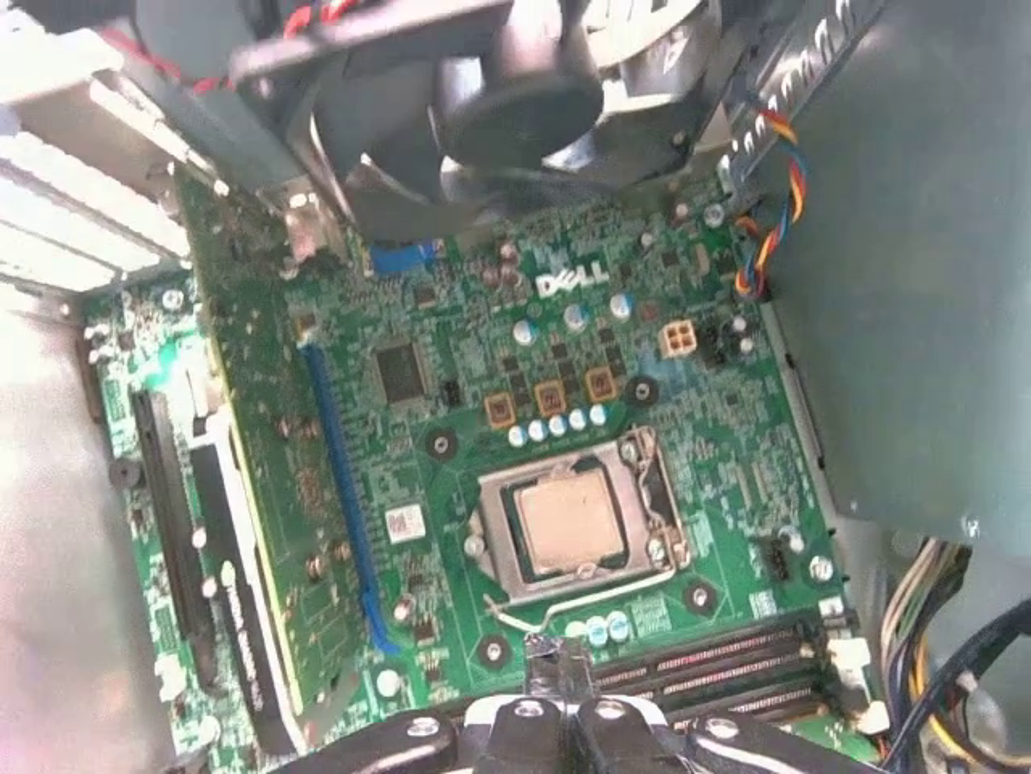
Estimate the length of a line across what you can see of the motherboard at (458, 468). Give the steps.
Physical span ~ 25.2 cm
Edges: (111, 476), (810, 461)
Span in the image = sqrt((810 - 111)**2 + (476 - 461)**2) = 699 px
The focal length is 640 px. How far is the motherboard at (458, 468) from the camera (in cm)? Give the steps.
Distance from the camera = focal length * physical span / span in the image = 640 * 25.2 / 699 = 23.1 cm
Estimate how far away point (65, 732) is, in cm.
20.7
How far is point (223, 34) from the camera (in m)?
0.11
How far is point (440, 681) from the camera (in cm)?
22.6
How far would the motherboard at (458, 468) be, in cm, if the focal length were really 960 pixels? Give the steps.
Distance from the camera = focal length * physical span / span in the image = 960 * 25.2 / 699 = 34.6 cm
